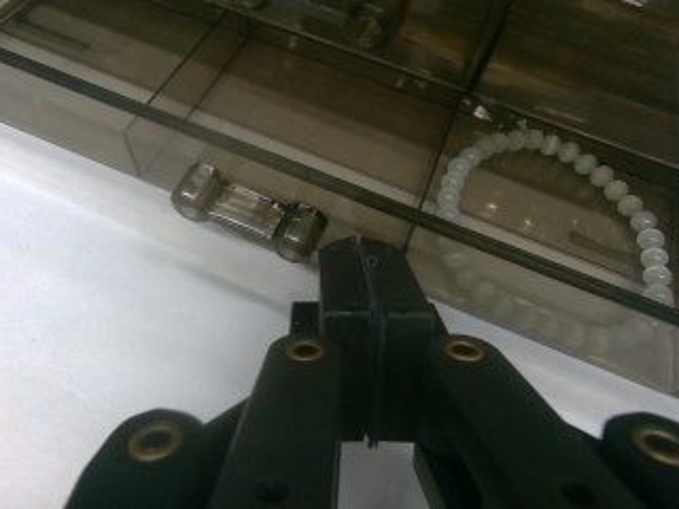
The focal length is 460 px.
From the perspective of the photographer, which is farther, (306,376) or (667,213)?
(667,213)

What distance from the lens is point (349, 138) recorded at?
0.139 metres

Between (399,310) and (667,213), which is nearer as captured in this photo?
(399,310)

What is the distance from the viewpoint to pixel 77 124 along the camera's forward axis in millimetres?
97

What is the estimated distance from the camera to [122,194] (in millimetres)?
124

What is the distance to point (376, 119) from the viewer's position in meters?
0.144

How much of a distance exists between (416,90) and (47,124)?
0.349 ft

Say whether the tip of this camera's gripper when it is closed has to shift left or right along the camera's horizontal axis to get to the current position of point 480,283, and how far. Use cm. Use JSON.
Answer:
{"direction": "right", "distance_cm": 2.5}

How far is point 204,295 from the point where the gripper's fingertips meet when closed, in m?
0.036

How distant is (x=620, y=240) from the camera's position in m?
0.131

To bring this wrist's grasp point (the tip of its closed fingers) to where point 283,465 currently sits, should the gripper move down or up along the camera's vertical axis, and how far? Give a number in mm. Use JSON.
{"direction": "down", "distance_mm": 16}

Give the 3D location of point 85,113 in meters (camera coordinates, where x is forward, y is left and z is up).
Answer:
(0.092, 0.052, 0.029)

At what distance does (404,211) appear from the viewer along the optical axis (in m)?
0.083

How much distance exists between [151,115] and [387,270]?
0.173ft

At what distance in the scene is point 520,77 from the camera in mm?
97

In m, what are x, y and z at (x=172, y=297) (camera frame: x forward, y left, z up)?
(0.112, 0.041, -0.011)

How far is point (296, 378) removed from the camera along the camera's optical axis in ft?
0.205

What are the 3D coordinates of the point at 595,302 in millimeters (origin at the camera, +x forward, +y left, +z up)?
(81, -43, -8)

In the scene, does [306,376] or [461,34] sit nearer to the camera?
[306,376]

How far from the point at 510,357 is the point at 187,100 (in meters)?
0.113

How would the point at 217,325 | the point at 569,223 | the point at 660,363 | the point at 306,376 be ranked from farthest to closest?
1. the point at 569,223
2. the point at 217,325
3. the point at 660,363
4. the point at 306,376

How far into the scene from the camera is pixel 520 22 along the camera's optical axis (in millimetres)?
88

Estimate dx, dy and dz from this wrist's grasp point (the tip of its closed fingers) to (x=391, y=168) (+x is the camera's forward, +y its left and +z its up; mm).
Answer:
(23, -13, 32)

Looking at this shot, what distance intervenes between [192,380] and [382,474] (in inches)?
1.84

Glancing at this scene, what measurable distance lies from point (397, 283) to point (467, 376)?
20 millimetres

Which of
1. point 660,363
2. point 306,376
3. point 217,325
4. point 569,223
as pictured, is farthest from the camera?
point 569,223
